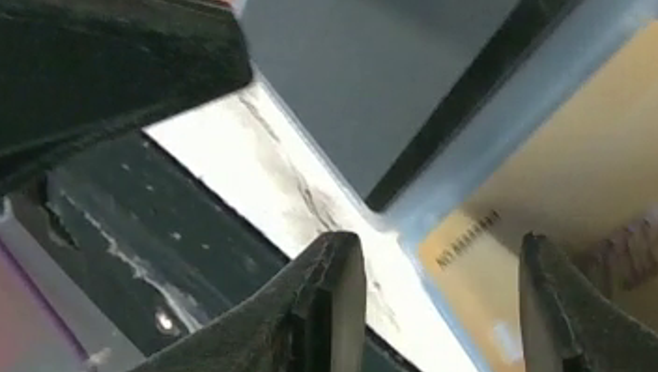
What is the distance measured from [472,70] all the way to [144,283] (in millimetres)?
215

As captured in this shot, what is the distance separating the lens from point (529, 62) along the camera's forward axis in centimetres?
13.5

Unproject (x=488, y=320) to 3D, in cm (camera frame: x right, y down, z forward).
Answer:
(3.6, 3.0, 17.9)

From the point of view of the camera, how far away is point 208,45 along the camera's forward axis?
0.12 m

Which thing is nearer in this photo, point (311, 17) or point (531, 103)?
point (531, 103)

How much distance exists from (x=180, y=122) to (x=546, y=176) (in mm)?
142

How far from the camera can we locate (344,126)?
0.18 m

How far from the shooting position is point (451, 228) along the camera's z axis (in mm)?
173

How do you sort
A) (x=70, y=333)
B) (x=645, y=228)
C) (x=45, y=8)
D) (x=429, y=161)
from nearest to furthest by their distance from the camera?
(x=45, y=8) < (x=645, y=228) < (x=429, y=161) < (x=70, y=333)

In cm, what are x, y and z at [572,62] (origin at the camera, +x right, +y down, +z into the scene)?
(4.0, -2.0, 12.8)

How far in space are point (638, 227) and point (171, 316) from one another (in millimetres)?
223

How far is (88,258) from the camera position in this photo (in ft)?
1.21

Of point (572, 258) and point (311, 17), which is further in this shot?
point (311, 17)

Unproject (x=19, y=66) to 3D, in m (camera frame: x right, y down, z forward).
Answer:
(-0.040, -0.016, 0.114)

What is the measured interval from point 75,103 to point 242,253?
0.15 metres

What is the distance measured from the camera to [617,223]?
0.13 m

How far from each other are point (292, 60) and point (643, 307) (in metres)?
0.10

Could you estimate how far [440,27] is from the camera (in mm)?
147

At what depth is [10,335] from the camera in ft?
1.83

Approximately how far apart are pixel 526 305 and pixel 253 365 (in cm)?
6.2

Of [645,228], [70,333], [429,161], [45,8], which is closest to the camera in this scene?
[45,8]

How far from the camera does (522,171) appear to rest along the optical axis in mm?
147
